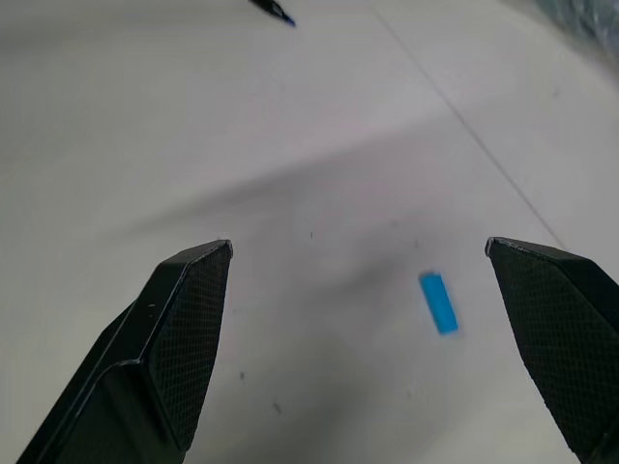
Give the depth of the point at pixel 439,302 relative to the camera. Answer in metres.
0.204
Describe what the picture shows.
Two black gripper fingers reach over a pale, slightly marked surface with a small blue rectangular piece on it, a dark pointed object at the top edge and something translucent in the top right corner.
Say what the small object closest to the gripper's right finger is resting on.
The small blue object is resting on a pale, flat surface.
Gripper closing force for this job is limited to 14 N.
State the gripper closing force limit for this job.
14 N
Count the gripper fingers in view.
Two gripper fingers
